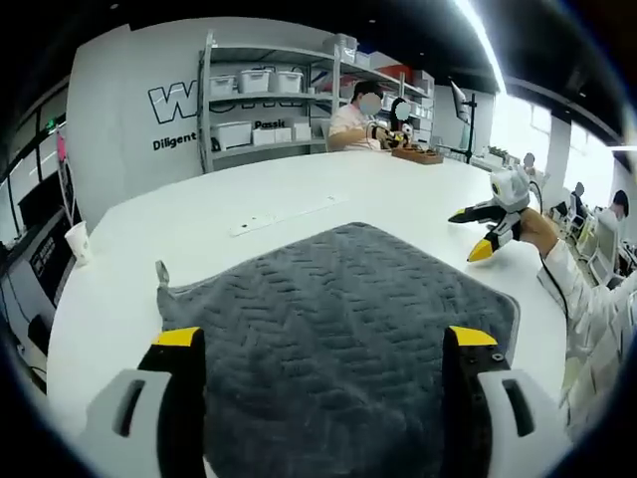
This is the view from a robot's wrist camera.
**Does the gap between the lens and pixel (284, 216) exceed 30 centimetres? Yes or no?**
Yes.

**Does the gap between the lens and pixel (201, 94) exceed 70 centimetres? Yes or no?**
Yes.

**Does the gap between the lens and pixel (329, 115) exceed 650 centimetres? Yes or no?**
No.

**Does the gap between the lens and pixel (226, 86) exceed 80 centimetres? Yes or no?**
Yes.

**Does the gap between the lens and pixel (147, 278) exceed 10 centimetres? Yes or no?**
Yes.

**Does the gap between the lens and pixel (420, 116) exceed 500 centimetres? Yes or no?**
No.

